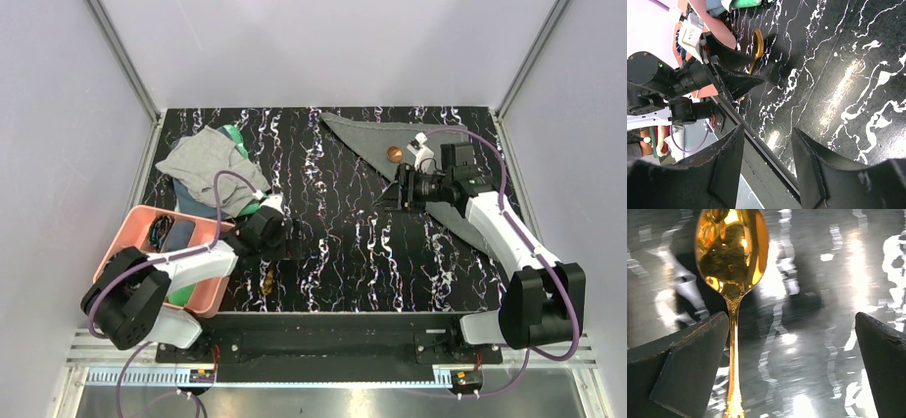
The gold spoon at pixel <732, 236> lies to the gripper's left.
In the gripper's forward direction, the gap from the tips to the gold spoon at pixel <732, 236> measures 2.4cm.
